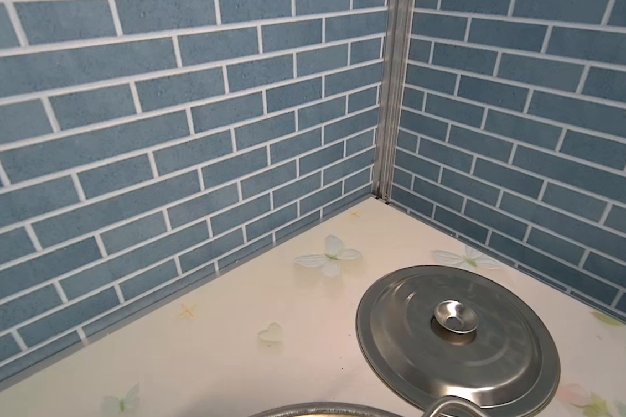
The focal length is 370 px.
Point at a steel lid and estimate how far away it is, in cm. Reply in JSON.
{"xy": [450, 335], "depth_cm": 48.9}
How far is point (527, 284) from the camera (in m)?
0.592
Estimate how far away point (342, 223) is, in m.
0.725
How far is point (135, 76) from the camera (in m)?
0.431
